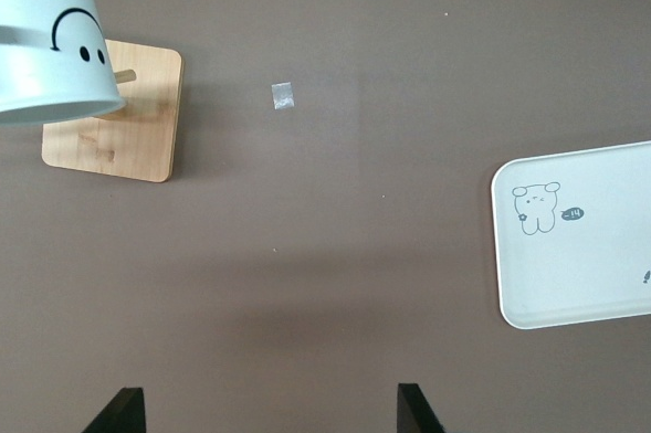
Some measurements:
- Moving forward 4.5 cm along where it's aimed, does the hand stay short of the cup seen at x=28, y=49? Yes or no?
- yes
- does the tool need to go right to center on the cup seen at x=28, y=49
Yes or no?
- no
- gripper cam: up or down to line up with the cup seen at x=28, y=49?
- up
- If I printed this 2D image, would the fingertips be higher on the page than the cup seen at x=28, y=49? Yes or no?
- no
